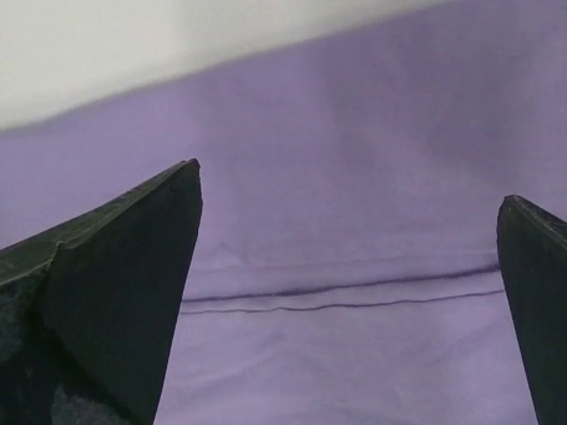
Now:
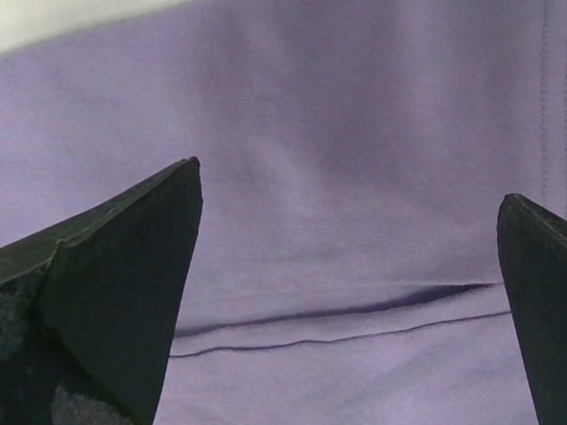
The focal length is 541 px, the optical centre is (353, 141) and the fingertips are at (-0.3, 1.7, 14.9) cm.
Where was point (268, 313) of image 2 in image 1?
[375, 276]
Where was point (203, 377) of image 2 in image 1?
[320, 330]
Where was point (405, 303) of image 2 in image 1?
[486, 269]
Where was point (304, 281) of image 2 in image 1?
[407, 248]
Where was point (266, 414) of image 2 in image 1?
[367, 368]
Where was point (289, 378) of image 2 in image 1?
[388, 335]
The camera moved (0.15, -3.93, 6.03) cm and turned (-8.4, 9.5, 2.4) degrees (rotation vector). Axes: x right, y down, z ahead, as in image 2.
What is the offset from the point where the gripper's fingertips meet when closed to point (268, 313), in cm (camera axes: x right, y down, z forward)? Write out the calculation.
Same point in image 1: (375, 276)
Lens distortion: small
With the camera's turn undone = (375, 276) rotated by (8.4, -9.5, -2.4) degrees = (289, 195)
Parallax in y = 195 - 313 = -118 px
Pixels from centre = 195 - 141 = 54 px
Depth = (focal length * move down - pixels from centre * move ahead) / parallax = (541 * (-3.93) - 54 * 6.03) / (-118) = (-2126.13 - 325.62) / (-118) = -2451.75 / (-118) = 20.8 cm
Right of the camera = (x - centre x) * depth / focal length = (268 - 353) * 20.8 / 541 = -3.3 cm
Down from the camera = (y - centre y) * depth / focal length = (313 - 141) * 20.8 / 541 = 6.6 cm
From the fingertips = (right, down, depth) - fingertips = (-3.3, 6.6, 20.8) - (-0.3, 1.7, 14.9) = (-3.0, 4.9, 5.9) cm
Would closing now pinch that exact spot? no
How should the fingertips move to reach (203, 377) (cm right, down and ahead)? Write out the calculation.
Same point in image 1: (320, 330)
Lens distortion: small
With the camera's turn undone = (320, 330) rotated by (8.4, -9.5, -2.4) degrees = (237, 251)
Parallax in y = 251 - 377 = -126 px
Pixels from centre = 251 - 141 = 110 px
Depth = (focal length * move down - pixels from centre * move ahead) / parallax = (541 * (-3.93) - 110 * 6.03) / (-126) = (-2126.13 - 663.3) / (-126) = -2789.43 / (-126) = 22.1 cm
Right of the camera = (x - centre x) * depth / focal length = (203 - 353) * 22.1 / 541 = -6.1 cm
Down from the camera = (y - centre y) * depth / focal length = (377 - 141) * 22.1 / 541 = 9.6 cm
From the fingertips = (right, down, depth) - fingertips = (-6.1, 9.6, 22.1) - (-0.3, 1.7, 14.9) = (-5.8, 7.9, 7.2) cm
Would closing now pinch that exact spot? no
